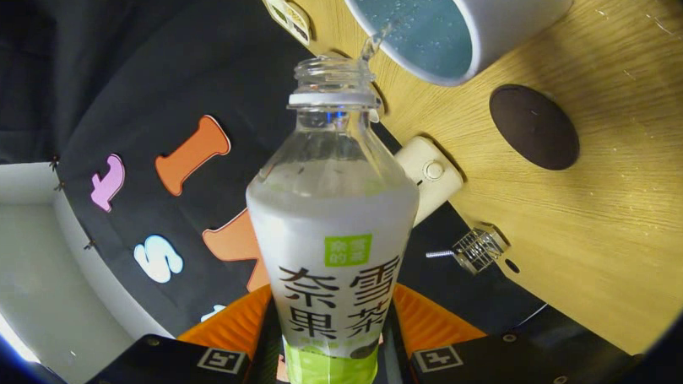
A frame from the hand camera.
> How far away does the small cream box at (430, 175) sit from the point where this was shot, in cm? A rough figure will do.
39cm
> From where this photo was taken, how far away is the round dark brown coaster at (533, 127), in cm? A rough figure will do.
17cm
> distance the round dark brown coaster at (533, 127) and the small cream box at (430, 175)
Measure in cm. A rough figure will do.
22cm
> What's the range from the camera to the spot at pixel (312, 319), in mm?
95mm
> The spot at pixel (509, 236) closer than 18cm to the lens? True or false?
false
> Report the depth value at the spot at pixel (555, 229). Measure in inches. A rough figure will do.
10in
